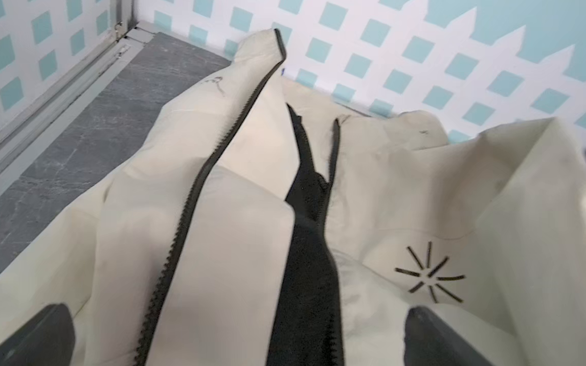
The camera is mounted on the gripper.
Camera-to-spot at <27, 77> range? (in mm) Roughly is fine. Write numbers in words.
three hundred eight millimetres

In terms of depth, which comes first from the camera: the spot at <74, 32> or the spot at <172, 19>?
the spot at <74, 32>

How far from the camera would you say the spot at <567, 54> is? (in mm) Roughly is fine. Write numbers in words.
five hundred thirty-six millimetres

Which object lies further away from the lens, the spot at <97, 157> or the spot at <533, 50>?
the spot at <533, 50>

How much distance lies between the spot at <172, 19> and the spot at <74, 32>, point to point? (in mm) Roughly is fine. Write numbers in words.
one hundred fifty-seven millimetres

How far is it from the spot at <533, 50> over to the spot at <428, 362>? (in mm) Roughly is fine. Write numbers in words.
five hundred seventy-three millimetres

